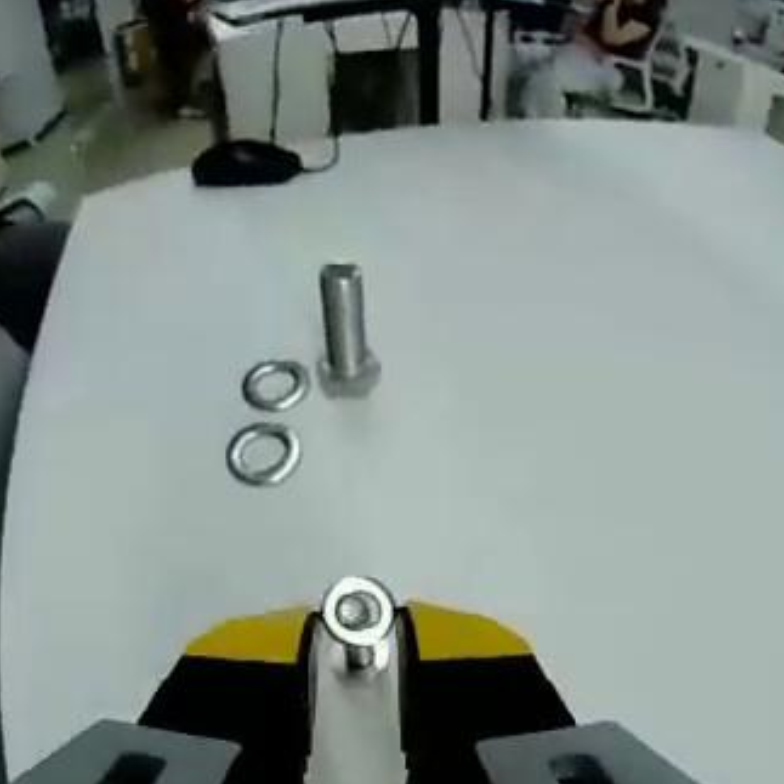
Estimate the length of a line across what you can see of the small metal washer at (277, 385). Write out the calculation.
Physical size ≈ 3.5 cm
Edge pixels: (241, 385), (307, 385)
Size in the image = 307 - 241 = 66 px
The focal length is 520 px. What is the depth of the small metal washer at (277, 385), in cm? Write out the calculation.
Distance = focal length · physical size / size in the image = 520 · 3.5 / 66 = 27.6 cm
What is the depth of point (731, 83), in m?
2.105
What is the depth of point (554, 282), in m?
0.323
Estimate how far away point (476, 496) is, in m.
0.215
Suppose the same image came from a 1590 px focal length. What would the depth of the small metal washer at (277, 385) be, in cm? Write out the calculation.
Distance = focal length · physical size / size in the image = 1590 · 3.5 / 66 = 84.3 cm
